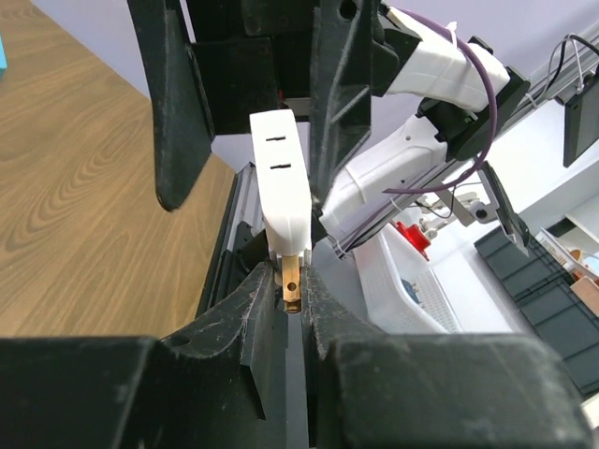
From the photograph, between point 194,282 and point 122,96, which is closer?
point 194,282

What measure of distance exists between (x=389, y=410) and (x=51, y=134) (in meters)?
0.53

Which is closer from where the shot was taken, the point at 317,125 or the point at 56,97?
the point at 317,125

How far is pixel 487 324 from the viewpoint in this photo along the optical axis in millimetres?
2318

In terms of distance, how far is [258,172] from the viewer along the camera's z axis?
0.408ft

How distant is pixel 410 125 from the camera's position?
1.572 feet

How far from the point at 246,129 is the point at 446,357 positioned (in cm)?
19.1

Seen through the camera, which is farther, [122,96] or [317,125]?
[122,96]

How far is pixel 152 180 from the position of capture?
533 millimetres

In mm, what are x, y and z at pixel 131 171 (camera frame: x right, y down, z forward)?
(-239, -81, 509)

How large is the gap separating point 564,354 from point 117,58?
91.73 inches

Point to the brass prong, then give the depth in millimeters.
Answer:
(292, 281), 135 millimeters

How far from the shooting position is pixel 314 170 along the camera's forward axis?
139 millimetres

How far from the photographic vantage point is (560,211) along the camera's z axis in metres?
2.56

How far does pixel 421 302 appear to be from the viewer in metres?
0.91

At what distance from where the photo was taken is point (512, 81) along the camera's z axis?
40.3 centimetres

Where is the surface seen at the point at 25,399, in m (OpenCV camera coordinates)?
(-0.023, 0.014, 0.030)

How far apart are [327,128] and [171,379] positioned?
120 mm
